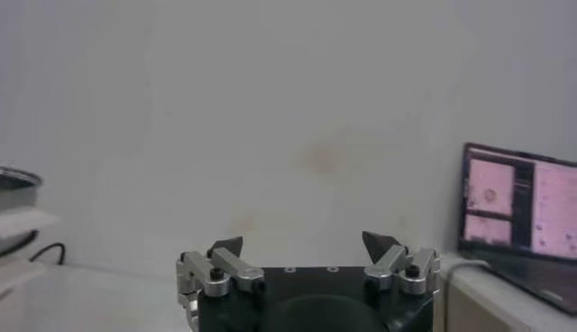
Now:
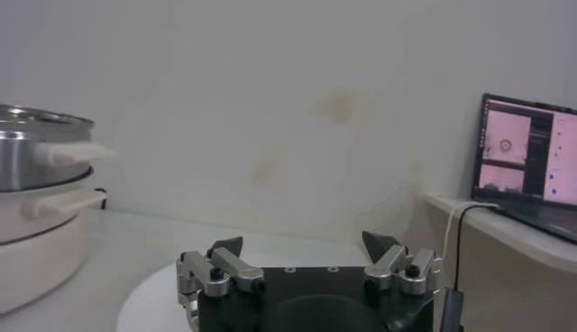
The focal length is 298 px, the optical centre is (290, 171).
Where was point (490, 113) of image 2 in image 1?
[473, 162]
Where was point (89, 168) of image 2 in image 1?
[32, 232]
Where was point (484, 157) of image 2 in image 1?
[469, 207]
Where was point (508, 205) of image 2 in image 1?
[497, 261]
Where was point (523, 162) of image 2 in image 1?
[508, 213]
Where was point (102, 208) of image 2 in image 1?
[59, 264]
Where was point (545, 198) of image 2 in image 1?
[534, 250]
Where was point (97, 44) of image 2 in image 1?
[67, 90]
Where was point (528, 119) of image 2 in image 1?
[511, 168]
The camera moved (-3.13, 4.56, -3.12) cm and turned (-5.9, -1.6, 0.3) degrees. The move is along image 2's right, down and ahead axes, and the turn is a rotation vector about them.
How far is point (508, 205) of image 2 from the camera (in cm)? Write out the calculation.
Match in image 1: (497, 261)
Lens distortion: small
With the camera's turn undone = (497, 261) rotated by (5.9, 1.6, -0.3) degrees = (505, 229)
Parallax in y = 229 − 205 = 24 px
Pixels from centre = 229 − 171 = 58 px
Depth = (focal length × move down − pixels from centre × move ahead) ÷ parallax = (298 × 4.56 − 58 × (-3.12)) ÷ 24 = (1358.88 − (-180.96)) ÷ 24 = 1539.84 ÷ 24 = 64.2 cm
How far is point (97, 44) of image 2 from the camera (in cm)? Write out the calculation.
Match in image 1: (67, 90)
Lens distortion: small
With the camera's turn undone = (67, 90) rotated by (5.9, 1.6, -0.3) degrees = (72, 59)
Parallax in x = 72 − 97 = -25 px
Pixels from centre = 72 − 290 = -218 px
Depth = (focal length × move right − pixels from centre × move ahead) ÷ parallax = (298 × (-3.13) − (-218) × (-3.12)) ÷ (-25) = (-932.74 − 680.16) ÷ (-25) = -1612.9 ÷ (-25) = 64.5 cm
